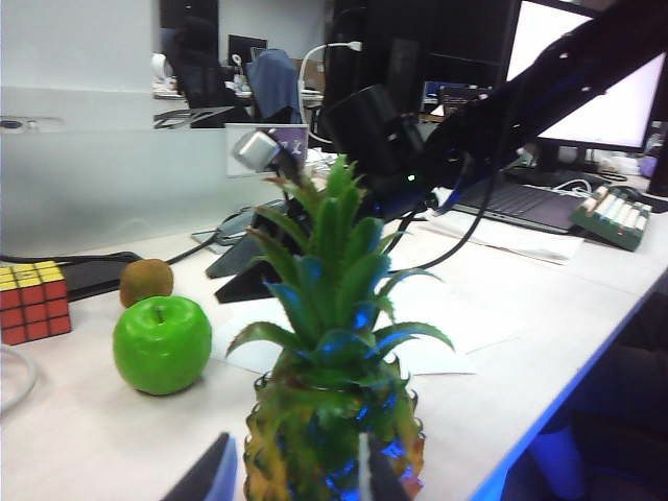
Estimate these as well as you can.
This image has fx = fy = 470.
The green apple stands 6.8 centimetres high.
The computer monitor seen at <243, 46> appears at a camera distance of 488.2 centimetres.
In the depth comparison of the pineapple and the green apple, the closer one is the pineapple.
